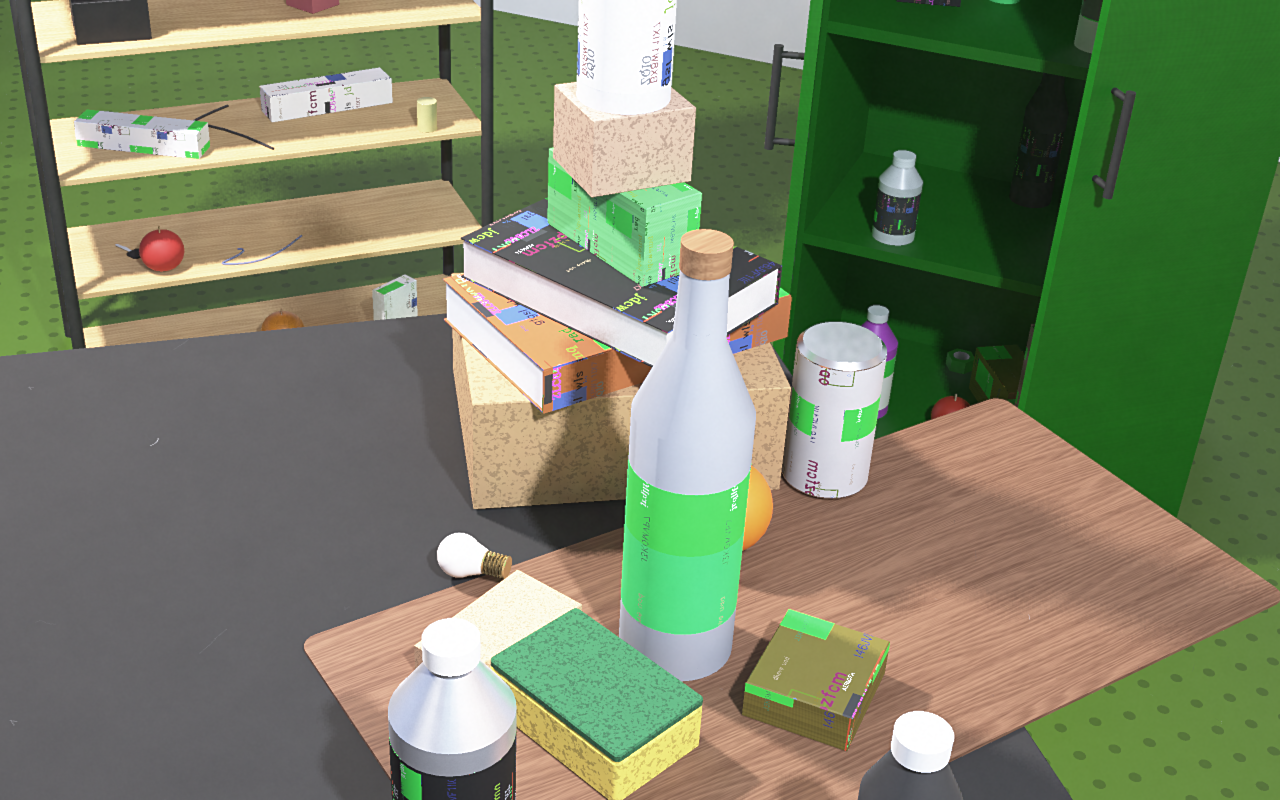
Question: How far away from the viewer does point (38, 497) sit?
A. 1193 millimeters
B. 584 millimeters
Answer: A.

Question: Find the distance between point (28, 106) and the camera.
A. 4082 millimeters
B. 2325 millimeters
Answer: B.

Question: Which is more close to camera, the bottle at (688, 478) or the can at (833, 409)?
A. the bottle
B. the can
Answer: A.

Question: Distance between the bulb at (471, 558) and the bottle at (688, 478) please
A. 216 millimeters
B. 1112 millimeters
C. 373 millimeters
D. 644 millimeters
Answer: A.

